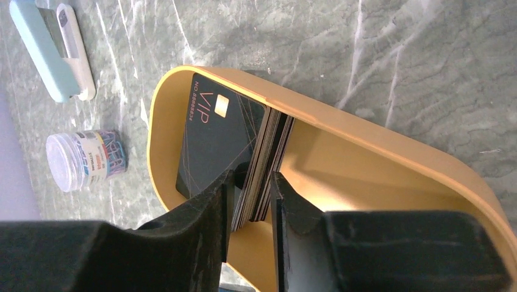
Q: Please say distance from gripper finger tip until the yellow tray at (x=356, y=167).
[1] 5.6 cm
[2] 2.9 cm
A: 1
